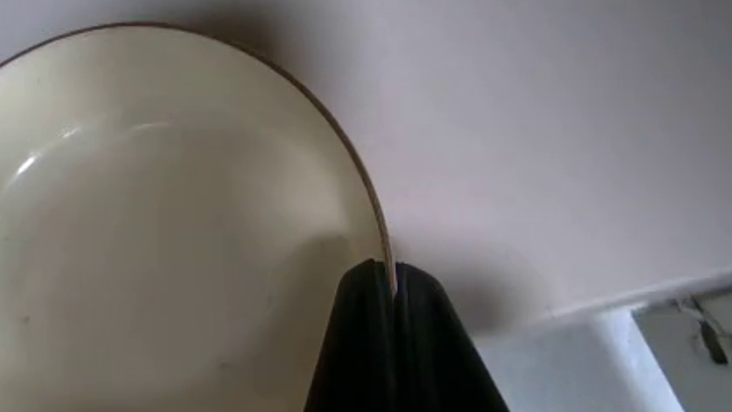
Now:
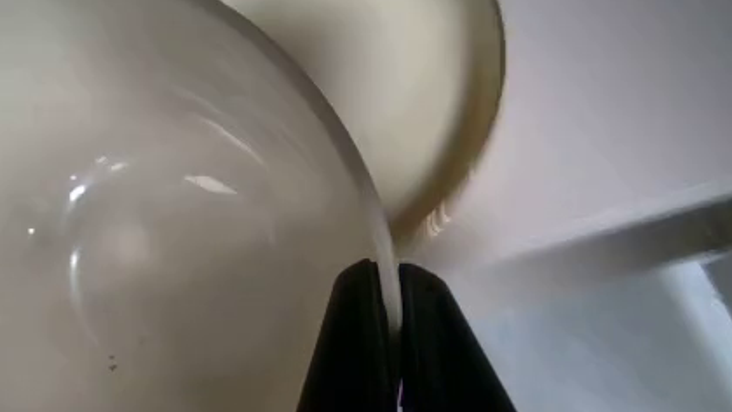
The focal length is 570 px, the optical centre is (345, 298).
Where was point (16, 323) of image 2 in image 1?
out of view
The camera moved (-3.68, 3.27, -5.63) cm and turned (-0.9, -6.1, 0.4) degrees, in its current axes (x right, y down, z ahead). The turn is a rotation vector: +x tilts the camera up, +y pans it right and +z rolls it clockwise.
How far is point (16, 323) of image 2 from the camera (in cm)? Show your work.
Match in image 1: out of view, so can't triangulate
Depth by eye: about 17.4 cm
